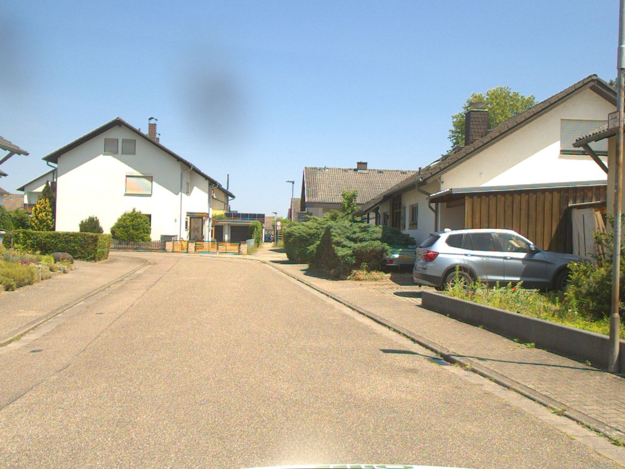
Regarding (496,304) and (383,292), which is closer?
(496,304)

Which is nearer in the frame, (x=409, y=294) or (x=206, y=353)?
(x=206, y=353)

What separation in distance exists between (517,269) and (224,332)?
8716 mm

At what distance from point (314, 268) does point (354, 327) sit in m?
16.5

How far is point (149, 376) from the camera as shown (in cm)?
687

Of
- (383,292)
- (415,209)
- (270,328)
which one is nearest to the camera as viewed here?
(270,328)

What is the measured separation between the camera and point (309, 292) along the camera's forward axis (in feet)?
57.8

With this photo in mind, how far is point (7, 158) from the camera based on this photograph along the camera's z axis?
2326 centimetres

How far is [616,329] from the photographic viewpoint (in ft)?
29.0

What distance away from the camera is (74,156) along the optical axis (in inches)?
1899

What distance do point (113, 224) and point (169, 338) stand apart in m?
41.3

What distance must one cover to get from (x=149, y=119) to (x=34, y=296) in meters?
38.8

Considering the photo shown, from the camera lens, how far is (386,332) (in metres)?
10.7

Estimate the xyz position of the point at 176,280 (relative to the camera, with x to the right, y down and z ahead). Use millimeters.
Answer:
(-4404, 1430, 20624)

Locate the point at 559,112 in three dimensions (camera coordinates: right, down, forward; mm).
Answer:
(8827, -4152, 22296)

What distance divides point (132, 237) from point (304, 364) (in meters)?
40.1

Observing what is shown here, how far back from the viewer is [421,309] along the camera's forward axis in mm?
13449

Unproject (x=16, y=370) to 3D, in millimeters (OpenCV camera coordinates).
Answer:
(-3340, 1463, 7238)

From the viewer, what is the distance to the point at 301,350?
848cm

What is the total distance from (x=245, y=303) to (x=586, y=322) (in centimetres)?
739

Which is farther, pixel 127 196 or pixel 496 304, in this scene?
pixel 127 196

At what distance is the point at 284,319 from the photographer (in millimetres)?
11648

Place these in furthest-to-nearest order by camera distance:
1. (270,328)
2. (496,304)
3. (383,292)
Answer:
(383,292)
(496,304)
(270,328)
